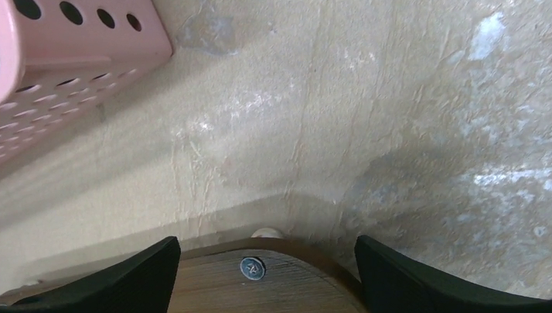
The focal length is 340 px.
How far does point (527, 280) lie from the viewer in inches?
5.38

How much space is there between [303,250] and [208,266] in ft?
0.154

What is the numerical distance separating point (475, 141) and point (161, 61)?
5.55 inches

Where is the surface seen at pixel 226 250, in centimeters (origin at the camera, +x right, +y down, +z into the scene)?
(-2.3, 4.5, 15.9)

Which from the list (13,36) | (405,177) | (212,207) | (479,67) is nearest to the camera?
(13,36)

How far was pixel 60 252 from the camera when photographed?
0.242 meters

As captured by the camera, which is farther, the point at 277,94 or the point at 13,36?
the point at 277,94

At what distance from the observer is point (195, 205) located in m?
0.185

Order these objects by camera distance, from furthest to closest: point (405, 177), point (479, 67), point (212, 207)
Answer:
point (212, 207) → point (405, 177) → point (479, 67)

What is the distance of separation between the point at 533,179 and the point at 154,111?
172 millimetres

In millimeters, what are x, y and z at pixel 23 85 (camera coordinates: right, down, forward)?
(-76, -21, 99)

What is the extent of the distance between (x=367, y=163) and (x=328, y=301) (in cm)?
6.2

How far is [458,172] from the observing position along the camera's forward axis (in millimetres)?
134

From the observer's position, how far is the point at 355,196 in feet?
0.499

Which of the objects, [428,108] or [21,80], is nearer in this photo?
[21,80]

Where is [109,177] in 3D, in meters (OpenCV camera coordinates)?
(-0.102, 0.013, 0.202)

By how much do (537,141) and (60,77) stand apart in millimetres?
168

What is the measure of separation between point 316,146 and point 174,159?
8.0 centimetres

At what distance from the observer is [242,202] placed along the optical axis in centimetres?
17.4

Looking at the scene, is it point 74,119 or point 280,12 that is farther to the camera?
point 74,119

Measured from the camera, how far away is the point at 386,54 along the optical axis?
131 mm

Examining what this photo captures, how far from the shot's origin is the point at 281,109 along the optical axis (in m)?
0.152

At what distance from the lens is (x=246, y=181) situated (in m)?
0.170
